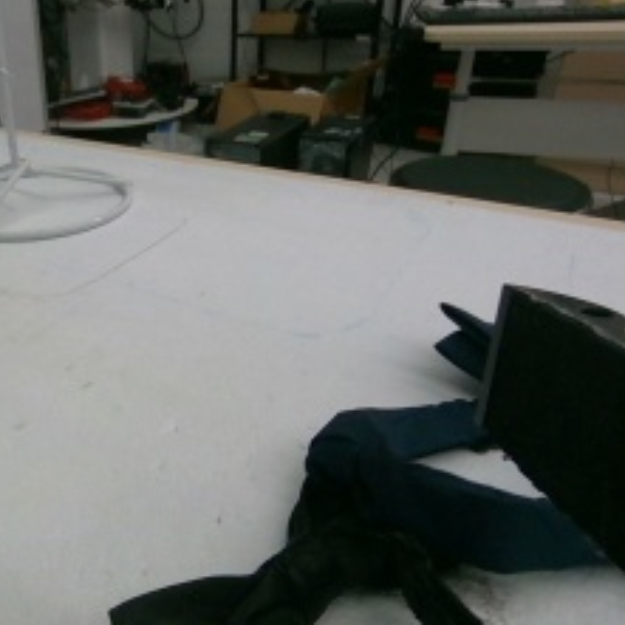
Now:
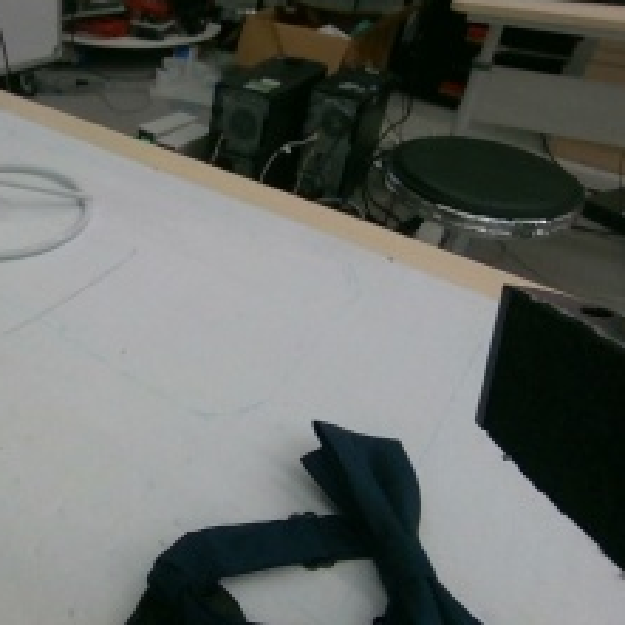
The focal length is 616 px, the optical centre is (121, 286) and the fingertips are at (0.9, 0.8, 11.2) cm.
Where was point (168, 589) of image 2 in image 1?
[335, 465]
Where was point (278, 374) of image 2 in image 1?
[373, 296]
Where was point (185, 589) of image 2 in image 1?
[357, 455]
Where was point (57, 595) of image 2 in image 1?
[198, 505]
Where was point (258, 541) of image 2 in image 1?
[417, 422]
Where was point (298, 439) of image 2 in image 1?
[416, 344]
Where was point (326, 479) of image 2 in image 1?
[467, 360]
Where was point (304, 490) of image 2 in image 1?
[441, 385]
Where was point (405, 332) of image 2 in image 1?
[493, 251]
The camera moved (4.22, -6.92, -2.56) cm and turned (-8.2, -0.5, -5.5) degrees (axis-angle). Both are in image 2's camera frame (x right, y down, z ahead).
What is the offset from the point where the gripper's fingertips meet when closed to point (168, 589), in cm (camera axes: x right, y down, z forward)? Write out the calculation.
Match in image 1: (335, 465)
Lens distortion: small
With the camera's turn undone = (335, 465) rotated by (8.2, 0.5, 5.5) degrees = (320, 392)
Disparity in y = 392 - 589 = -197 px
Pixels from centre = 392 - 286 = 106 px
Depth = (focal length × move down - pixels from centre × move ahead) / disparity = (616 × (-6.92) - 106 × (-2.56)) / (-197) = (-4262.72 - (-271.36)) / (-197) = -3991.36 / (-197) = 20.3 cm
Right of the camera = (x - centre x) × depth / focal length = (168 - 121) × 20.3 / 616 = 1.5 cm
Down from the camera = (y - centre y) × depth / focal length = (589 - 286) × 20.3 / 616 = 10.0 cm
From the fingertips = (right, down, depth) - fingertips = (1.5, 10.0, 20.3) - (0.9, 0.8, 11.2) = (0.6, 9.2, 9.1) cm
If I closed now, would that point be between the fingertips? no
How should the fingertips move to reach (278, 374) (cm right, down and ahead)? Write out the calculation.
Match in image 1: (373, 296)
Lens distortion: small
With the camera's turn undone = (373, 296) rotated by (8.2, 0.5, 5.5) degrees = (383, 232)
Disparity in y = 232 - 374 = -142 px
Pixels from centre = 232 - 286 = -54 px
Depth = (focal length × move down - pixels from centre × move ahead) / disparity = (616 × (-6.92) - (-54) × (-2.56)) / (-142) = (-4262.72 - 138.24) / (-142) = -4400.96 / (-142) = 31.0 cm
Right of the camera = (x - centre x) × depth / focal length = (278 - 121) × 31.0 / 616 = 7.9 cm
Down from the camera = (y - centre y) × depth / focal length = (374 - 286) × 31.0 / 616 = 4.4 cm
From the fingertips = (right, down, depth) - fingertips = (7.9, 4.4, 31.0) - (0.9, 0.8, 11.2) = (7.0, 3.6, 19.8) cm
If I closed now, would that point be between the fingertips? no
